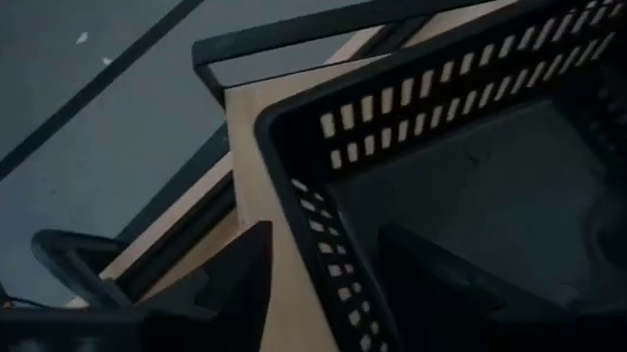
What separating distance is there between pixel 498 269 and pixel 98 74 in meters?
1.504

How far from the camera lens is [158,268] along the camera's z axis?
0.280 metres

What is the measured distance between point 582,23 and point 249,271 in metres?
0.132

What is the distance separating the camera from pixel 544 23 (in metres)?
0.117

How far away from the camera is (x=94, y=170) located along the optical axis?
120.5 centimetres

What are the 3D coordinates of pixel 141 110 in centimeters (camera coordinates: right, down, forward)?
(-59.5, -22.7, 125.1)

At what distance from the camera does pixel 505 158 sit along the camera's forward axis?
0.149 meters

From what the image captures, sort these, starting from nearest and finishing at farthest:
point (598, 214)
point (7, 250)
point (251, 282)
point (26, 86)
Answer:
point (251, 282) < point (598, 214) < point (7, 250) < point (26, 86)

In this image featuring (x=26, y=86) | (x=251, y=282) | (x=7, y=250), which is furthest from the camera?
(x=26, y=86)

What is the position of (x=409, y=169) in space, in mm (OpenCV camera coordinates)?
(38, -2, 152)

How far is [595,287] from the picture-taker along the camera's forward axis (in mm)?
133

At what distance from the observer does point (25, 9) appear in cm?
144.3

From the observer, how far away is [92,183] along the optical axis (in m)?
1.194

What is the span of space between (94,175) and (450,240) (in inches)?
51.86

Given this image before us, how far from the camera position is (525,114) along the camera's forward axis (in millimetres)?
153

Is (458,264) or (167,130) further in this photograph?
(167,130)

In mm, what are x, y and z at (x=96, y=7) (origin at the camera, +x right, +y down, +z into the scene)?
(-849, -660, 1406)

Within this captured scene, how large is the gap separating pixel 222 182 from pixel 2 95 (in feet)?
5.099

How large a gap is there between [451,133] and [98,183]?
1291 millimetres

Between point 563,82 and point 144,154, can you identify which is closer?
point 563,82

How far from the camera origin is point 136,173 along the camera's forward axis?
118.7cm

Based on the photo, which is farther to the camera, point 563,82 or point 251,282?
point 563,82

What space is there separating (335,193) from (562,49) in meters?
0.096
